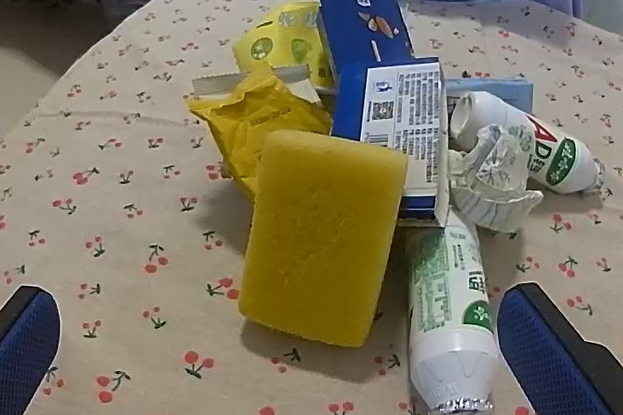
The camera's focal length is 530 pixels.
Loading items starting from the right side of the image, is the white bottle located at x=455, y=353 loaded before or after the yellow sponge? before
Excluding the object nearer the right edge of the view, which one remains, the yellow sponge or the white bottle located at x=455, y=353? the yellow sponge
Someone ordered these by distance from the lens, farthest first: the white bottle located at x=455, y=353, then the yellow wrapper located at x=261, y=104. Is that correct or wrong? wrong
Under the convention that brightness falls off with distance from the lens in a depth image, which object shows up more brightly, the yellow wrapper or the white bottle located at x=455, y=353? the white bottle
